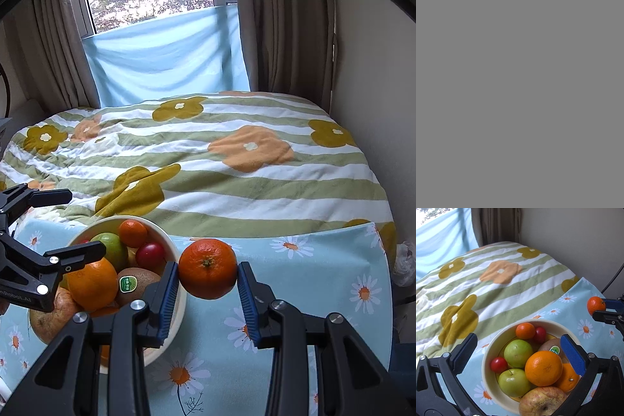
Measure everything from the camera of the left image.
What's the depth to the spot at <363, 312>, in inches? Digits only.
6.2

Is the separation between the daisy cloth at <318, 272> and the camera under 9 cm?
no

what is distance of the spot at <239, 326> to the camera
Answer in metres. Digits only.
0.181

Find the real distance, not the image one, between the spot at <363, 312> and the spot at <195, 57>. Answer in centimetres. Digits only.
144.4

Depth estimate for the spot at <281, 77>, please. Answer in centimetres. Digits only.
95.9

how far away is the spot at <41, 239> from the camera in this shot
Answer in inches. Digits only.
11.2

